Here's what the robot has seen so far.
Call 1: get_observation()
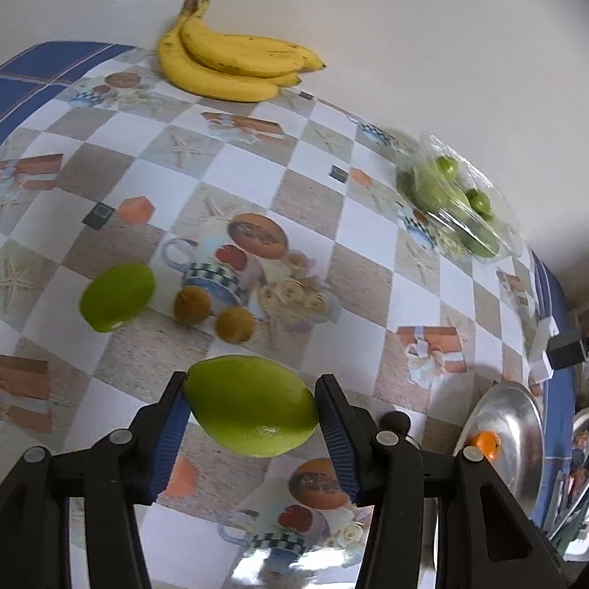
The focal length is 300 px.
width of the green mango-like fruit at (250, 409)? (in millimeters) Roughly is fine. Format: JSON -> {"value_mm": 41}
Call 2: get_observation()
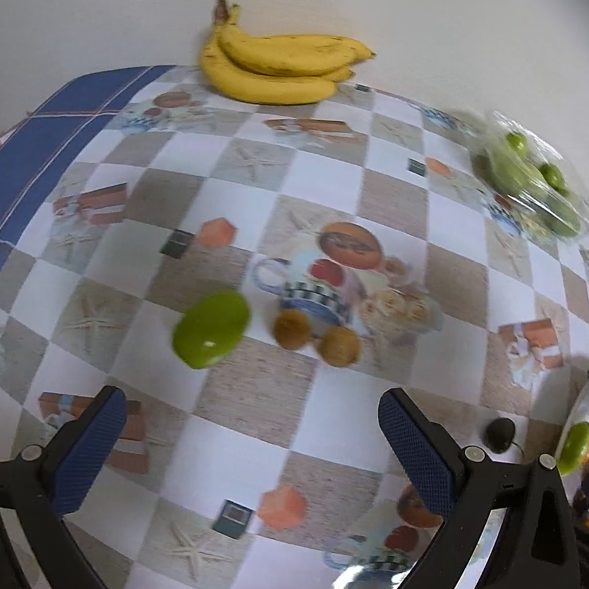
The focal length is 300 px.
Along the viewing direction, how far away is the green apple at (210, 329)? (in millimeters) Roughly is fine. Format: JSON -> {"value_mm": 171}
